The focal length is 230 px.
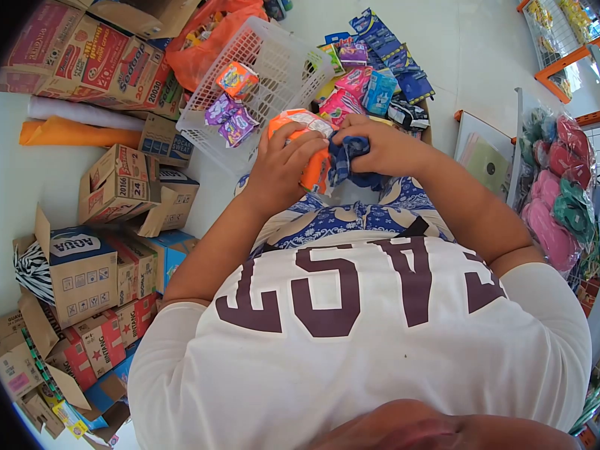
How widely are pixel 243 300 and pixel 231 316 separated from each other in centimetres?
1.8

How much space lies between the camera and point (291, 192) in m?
0.331

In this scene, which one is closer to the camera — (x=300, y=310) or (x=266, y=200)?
(x=300, y=310)

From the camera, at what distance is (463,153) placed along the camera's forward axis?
81.4 centimetres

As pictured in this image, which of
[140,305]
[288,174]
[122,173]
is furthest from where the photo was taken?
[140,305]

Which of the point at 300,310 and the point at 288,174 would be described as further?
the point at 288,174

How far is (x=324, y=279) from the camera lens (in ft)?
0.572

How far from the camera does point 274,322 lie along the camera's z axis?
161 mm

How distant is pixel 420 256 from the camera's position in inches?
7.14

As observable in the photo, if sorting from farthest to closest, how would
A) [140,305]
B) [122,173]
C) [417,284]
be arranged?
[140,305] → [122,173] → [417,284]

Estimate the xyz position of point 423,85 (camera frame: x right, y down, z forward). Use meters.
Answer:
(0.396, -0.462, 0.575)

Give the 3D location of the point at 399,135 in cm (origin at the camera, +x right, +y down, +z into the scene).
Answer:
(11.9, -10.8, 24.5)

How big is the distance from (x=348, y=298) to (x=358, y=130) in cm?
21.2

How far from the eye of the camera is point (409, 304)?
0.153 m

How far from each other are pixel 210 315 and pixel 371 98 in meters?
0.700

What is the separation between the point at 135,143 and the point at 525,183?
1420 millimetres

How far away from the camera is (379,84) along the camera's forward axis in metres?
0.564

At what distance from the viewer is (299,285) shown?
0.177 m

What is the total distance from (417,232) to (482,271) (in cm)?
16.1

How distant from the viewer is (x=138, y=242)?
956 mm

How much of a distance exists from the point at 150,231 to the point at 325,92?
0.926 metres

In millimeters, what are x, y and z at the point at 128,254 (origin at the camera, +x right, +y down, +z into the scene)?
(-782, 131, 826)
